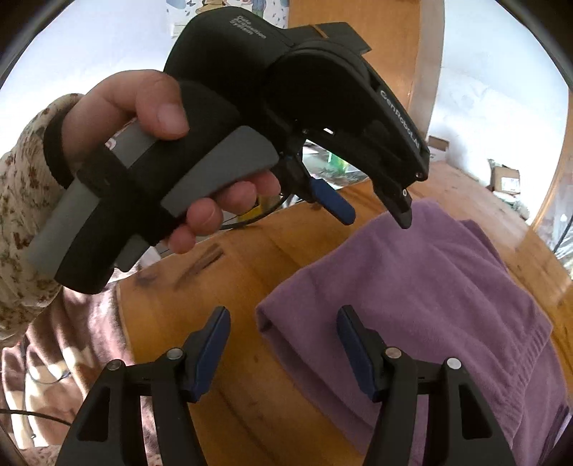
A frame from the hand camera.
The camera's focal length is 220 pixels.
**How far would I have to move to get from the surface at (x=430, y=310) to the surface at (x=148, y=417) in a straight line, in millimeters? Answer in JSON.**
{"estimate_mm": 177}

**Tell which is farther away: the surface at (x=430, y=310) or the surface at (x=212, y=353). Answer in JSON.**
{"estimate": "surface at (x=430, y=310)"}

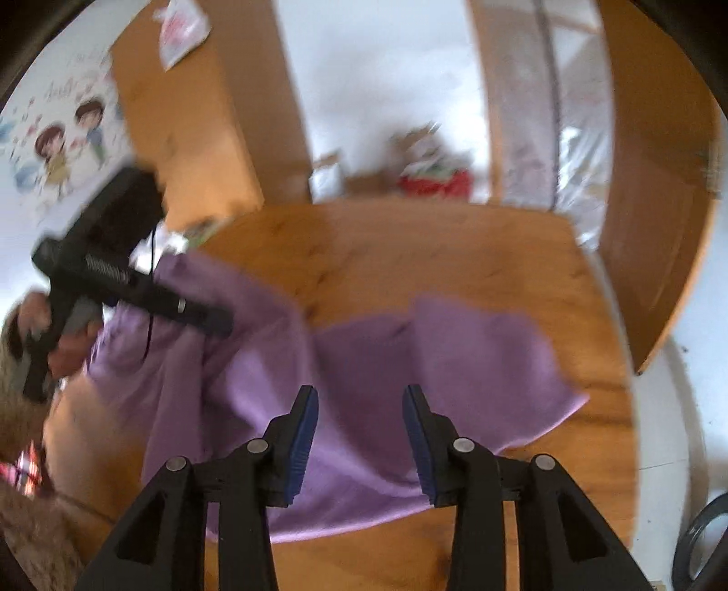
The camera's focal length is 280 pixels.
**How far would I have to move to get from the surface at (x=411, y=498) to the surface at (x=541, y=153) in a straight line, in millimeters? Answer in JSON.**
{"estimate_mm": 1801}

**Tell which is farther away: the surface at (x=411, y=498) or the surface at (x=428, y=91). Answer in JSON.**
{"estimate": "surface at (x=428, y=91)"}

